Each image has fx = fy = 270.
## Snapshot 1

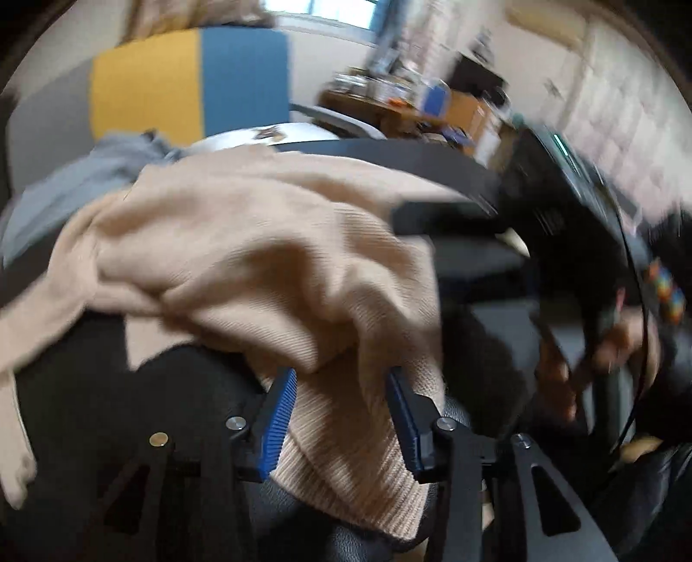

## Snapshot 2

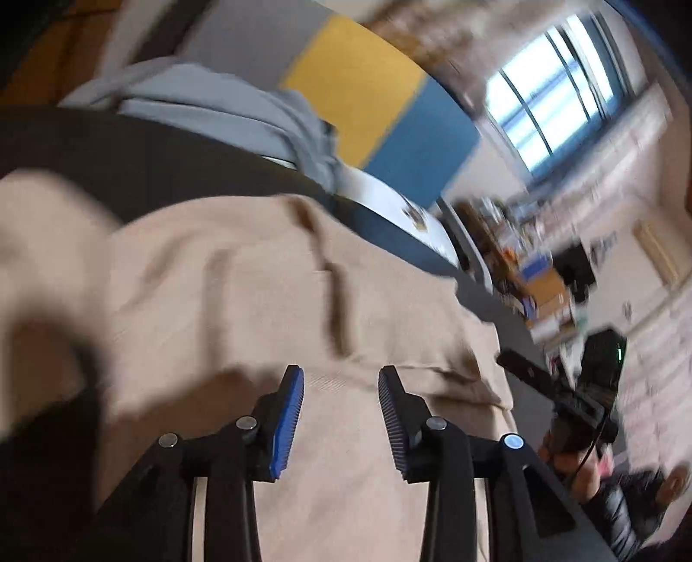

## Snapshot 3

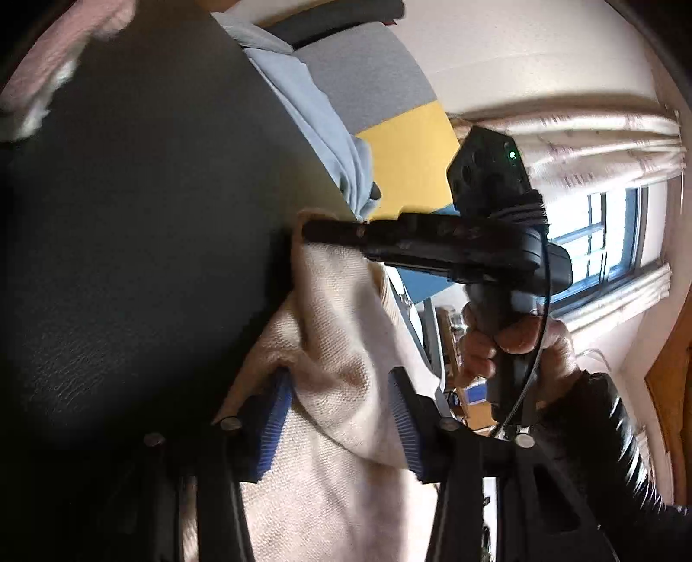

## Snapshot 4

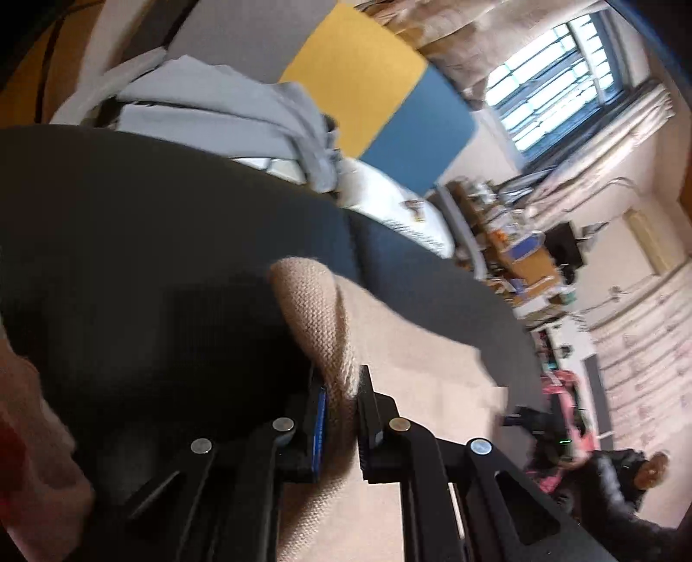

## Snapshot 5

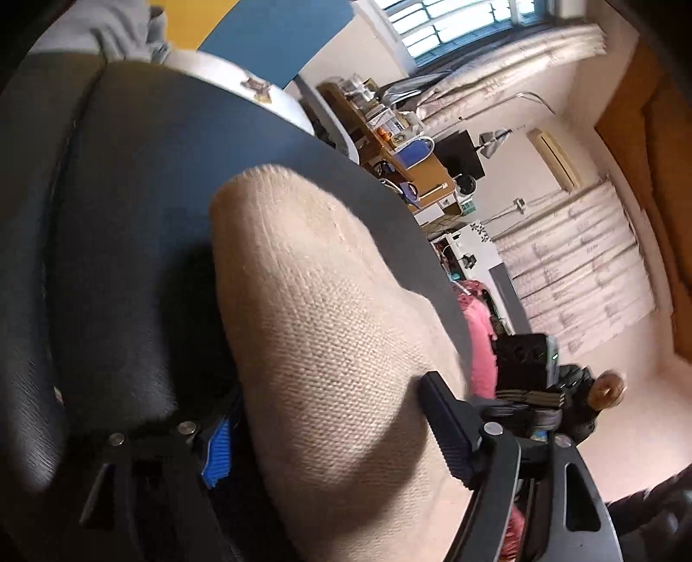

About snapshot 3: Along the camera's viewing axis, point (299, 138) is 30cm out.
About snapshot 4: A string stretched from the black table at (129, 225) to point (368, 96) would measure 82cm.
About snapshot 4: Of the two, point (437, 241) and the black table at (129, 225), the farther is point (437, 241).
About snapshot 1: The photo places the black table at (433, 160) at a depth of 59cm.
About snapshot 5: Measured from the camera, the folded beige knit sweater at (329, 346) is 9cm away.
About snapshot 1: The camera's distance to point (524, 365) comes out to 23cm.
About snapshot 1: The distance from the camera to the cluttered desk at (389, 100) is 125cm.
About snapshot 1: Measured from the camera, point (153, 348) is 17cm away.
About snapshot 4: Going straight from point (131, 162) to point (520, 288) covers 246cm.
